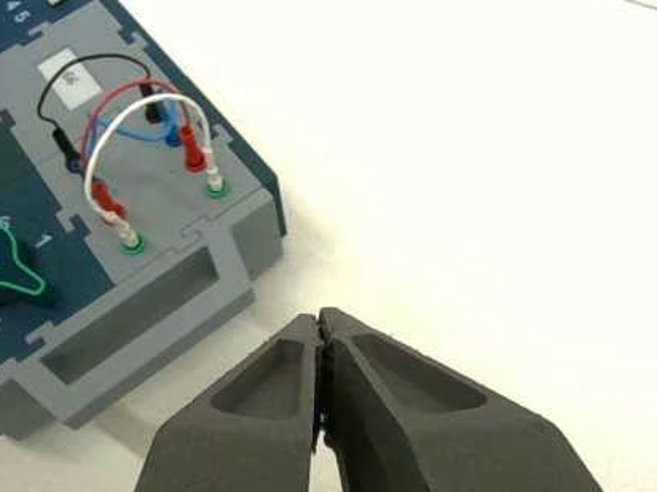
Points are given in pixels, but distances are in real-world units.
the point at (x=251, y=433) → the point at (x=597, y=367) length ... 38 centimetres
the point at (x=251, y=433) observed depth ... 8 centimetres
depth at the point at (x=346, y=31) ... 54 centimetres
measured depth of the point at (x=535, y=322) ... 43 centimetres
